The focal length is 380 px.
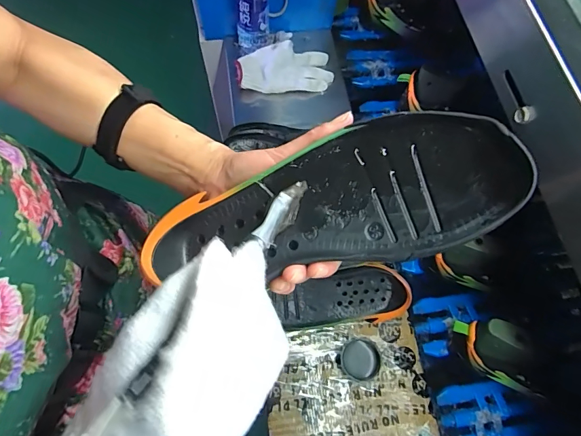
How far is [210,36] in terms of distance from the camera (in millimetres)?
810

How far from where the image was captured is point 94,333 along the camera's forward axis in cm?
32.6

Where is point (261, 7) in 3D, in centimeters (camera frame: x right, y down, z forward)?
(-5.3, -38.8, 69.8)

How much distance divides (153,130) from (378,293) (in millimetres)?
407

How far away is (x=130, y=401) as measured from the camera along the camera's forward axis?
179 millimetres

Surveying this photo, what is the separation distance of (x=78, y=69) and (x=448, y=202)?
314 mm

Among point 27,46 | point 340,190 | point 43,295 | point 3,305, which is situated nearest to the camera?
point 3,305

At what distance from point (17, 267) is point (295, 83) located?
633 millimetres

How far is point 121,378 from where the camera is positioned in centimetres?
19.5

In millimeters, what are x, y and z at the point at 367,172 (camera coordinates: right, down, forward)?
(55, -33, 269)

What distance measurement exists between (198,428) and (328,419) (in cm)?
42.3

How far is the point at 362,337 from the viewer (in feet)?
1.909

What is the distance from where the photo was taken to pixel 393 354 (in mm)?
583

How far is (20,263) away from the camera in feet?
0.680

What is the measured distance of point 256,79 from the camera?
0.741 m

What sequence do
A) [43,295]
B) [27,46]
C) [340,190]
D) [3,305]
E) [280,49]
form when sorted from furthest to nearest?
[280,49], [27,46], [340,190], [43,295], [3,305]

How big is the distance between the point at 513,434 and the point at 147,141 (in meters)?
0.671

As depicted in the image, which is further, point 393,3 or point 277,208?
point 393,3

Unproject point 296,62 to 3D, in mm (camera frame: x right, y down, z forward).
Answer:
(11, -304, 742)

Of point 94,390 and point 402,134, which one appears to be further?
point 402,134

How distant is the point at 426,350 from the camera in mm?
623

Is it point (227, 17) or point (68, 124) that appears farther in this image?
point (227, 17)

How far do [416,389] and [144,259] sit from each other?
47.5cm
